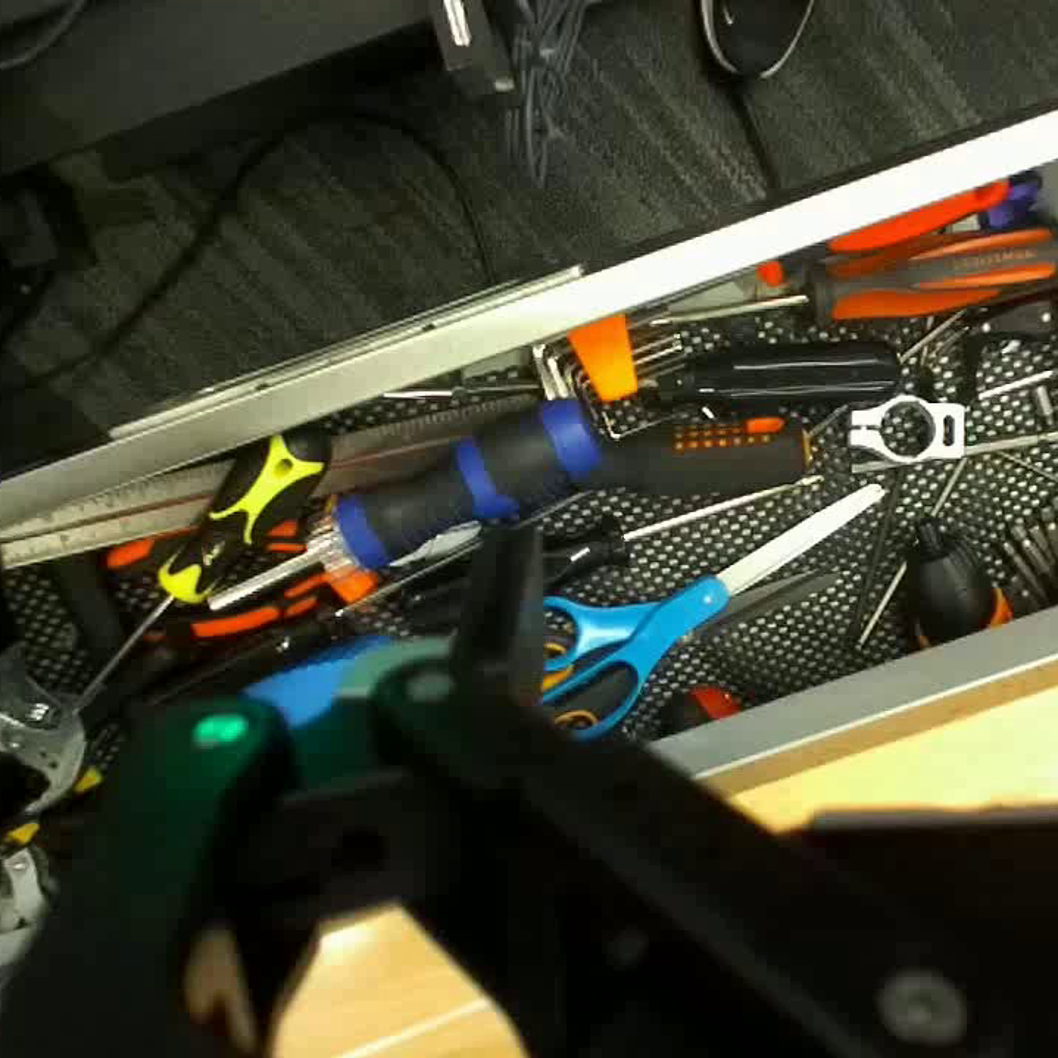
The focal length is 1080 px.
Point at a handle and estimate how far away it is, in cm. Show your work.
Location: (955, 270)
Opposite edges: (932, 237), (948, 310)
Apparent size = √((948 - 932)² + (310 - 237)²) = 75 px
True size ≈ 3.5 cm
Distance from the camera = focal length · true size / apparent size = 1080 · 3.5 / 75 = 50.4 cm
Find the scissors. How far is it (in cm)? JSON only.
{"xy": [629, 637], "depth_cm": 54.2}
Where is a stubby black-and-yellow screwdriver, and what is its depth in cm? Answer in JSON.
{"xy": [268, 483], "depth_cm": 45.5}
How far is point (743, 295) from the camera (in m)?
0.510
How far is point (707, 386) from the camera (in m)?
0.501
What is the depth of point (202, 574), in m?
0.472
